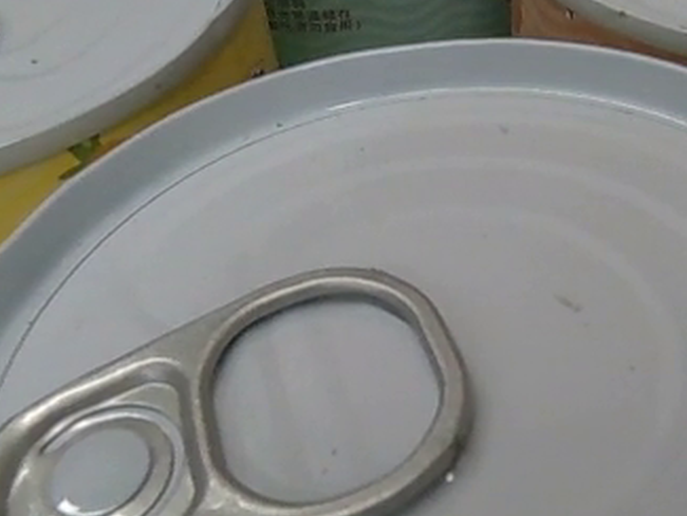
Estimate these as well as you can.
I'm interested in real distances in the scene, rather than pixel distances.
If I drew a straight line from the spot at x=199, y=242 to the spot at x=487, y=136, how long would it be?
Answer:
About 2.5 cm, straight-line.
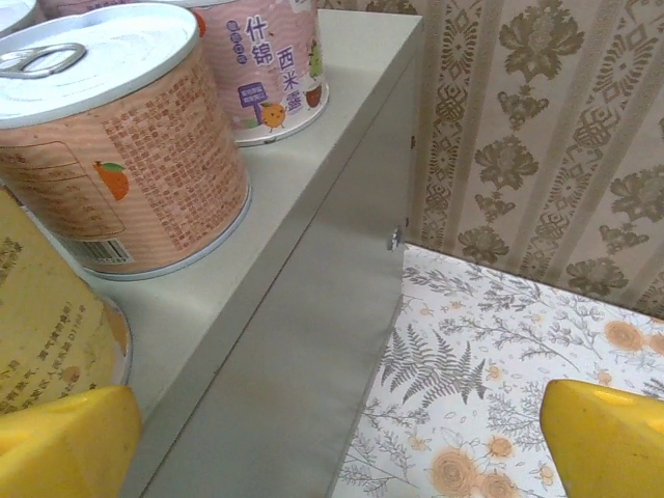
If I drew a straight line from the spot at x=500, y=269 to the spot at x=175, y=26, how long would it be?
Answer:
About 53.6 cm, straight-line.
